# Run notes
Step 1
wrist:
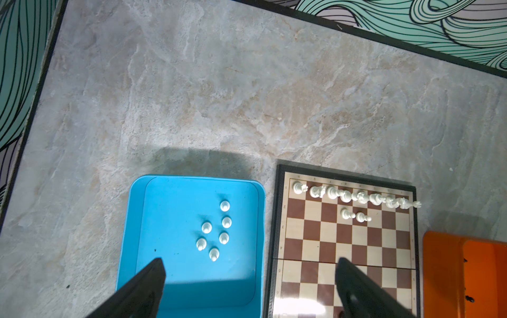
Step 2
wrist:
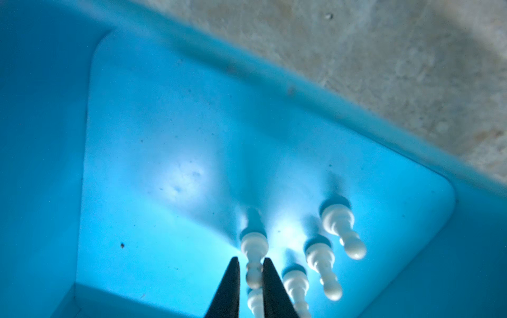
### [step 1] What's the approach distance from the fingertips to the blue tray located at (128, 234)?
About 4.4 in

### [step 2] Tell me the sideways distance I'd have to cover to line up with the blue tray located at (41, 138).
2.8 in left

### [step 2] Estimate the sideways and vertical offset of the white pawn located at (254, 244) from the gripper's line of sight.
0.1 in right and 0.3 in up

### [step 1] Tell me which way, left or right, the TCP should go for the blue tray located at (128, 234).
Left

